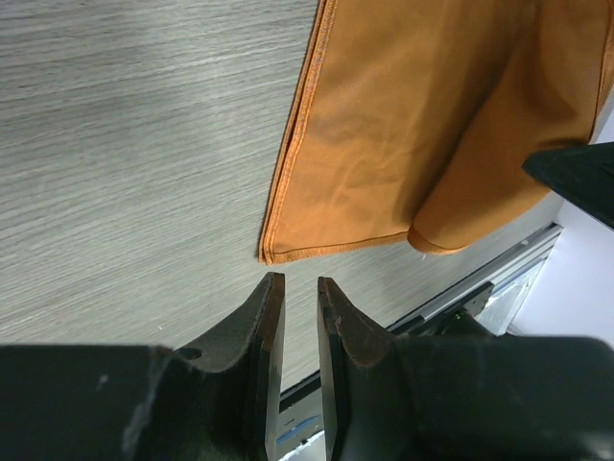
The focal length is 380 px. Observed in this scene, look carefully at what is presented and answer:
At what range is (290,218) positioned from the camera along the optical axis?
263mm

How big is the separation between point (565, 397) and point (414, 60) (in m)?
0.259

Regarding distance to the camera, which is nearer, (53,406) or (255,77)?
(53,406)

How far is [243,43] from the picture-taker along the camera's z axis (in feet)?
0.594

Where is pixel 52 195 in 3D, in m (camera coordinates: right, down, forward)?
(-0.115, -0.017, 0.168)

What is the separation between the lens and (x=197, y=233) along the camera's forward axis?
0.225 meters

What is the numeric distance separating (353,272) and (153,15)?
0.841 feet

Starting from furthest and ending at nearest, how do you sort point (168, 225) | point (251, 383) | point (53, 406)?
point (168, 225) > point (251, 383) > point (53, 406)

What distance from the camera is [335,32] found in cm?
20.5

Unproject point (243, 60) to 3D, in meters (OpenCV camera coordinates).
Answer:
(-0.032, -0.085, 0.185)

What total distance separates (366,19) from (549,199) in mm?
491

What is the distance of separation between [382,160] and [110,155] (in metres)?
0.187

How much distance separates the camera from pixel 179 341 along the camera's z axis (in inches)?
10.46

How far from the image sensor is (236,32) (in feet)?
0.578

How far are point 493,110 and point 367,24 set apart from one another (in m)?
0.124

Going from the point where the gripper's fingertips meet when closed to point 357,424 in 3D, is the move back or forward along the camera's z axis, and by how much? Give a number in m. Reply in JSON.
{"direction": "back", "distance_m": 0.090}

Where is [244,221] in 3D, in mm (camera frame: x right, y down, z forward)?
(-41, -7, 241)

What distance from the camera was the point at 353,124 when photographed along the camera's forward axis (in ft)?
0.821

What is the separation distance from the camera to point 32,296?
186mm

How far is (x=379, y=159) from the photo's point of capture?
28.5 centimetres

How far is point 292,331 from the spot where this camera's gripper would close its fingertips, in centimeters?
20.7

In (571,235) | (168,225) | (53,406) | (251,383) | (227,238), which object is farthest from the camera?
(571,235)

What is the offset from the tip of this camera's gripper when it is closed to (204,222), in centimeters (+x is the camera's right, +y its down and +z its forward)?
(-5.8, -2.4, 7.4)

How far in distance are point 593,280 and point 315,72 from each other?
71.5cm

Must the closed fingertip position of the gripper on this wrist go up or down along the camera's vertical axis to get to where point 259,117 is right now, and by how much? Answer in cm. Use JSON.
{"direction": "up", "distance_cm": 8.2}

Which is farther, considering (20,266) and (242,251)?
(242,251)

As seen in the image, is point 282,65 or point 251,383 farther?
point 282,65
